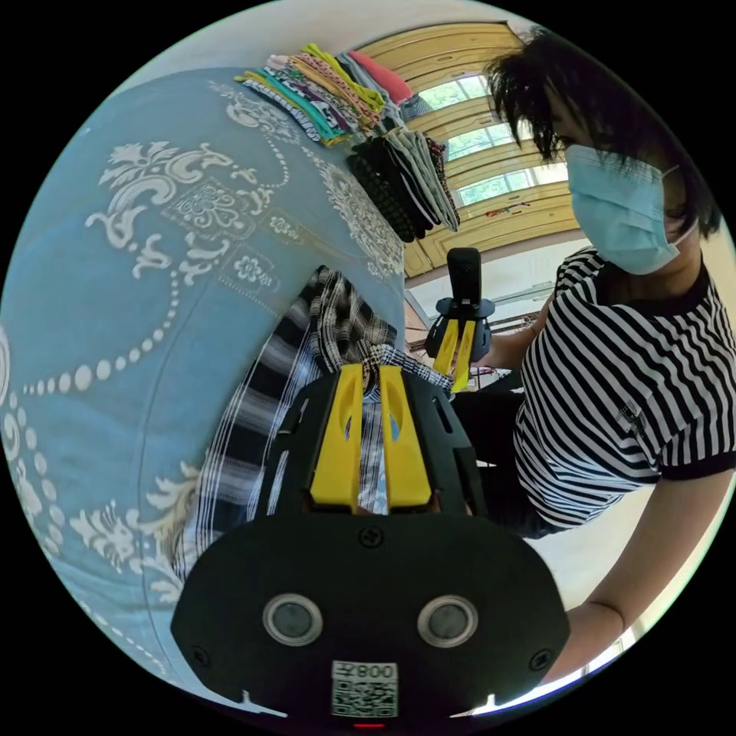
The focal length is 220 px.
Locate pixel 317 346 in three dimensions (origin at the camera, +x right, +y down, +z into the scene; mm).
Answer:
(-62, -35, 253)

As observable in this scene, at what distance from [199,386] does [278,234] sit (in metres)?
0.218

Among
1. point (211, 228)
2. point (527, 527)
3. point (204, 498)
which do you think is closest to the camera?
point (204, 498)

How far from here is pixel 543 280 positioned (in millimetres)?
1396

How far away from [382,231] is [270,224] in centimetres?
39.1

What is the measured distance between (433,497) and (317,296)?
0.889 feet

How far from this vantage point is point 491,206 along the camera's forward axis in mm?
1034

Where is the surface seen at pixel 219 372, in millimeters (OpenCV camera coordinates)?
(-134, -3, 167)

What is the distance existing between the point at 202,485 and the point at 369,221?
1.995 ft

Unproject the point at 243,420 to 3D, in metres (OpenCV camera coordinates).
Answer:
(-0.111, 0.040, 0.170)

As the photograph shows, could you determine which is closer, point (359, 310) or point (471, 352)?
point (471, 352)

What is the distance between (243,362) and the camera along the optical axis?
18.8 cm

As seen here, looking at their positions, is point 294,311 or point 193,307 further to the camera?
point 294,311

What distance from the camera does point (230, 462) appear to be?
0.500 ft

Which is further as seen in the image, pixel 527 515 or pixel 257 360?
pixel 527 515

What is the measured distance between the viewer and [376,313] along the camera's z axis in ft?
1.322

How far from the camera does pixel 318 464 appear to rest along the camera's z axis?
0.071m

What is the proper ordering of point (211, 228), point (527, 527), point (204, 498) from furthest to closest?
point (527, 527), point (211, 228), point (204, 498)

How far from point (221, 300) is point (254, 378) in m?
0.085

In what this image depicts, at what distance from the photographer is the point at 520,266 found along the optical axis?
134.6 centimetres

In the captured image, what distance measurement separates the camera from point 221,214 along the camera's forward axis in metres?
0.171

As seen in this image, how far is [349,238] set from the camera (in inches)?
14.94

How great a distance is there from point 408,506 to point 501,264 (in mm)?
1902
